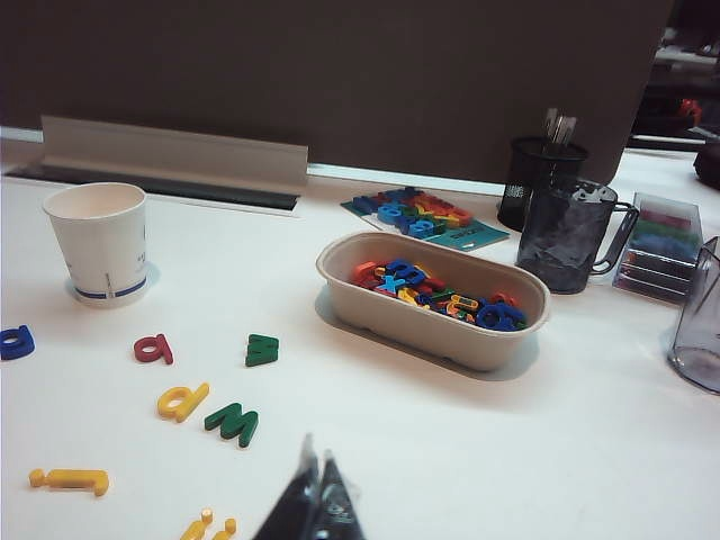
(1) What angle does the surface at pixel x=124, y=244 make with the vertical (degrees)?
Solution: 8
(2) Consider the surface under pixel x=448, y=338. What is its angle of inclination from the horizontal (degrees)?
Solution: 74
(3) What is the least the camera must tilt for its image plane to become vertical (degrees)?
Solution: 29
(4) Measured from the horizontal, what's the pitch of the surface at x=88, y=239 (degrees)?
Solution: 81
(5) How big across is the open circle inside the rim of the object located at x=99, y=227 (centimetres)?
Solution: 6.8
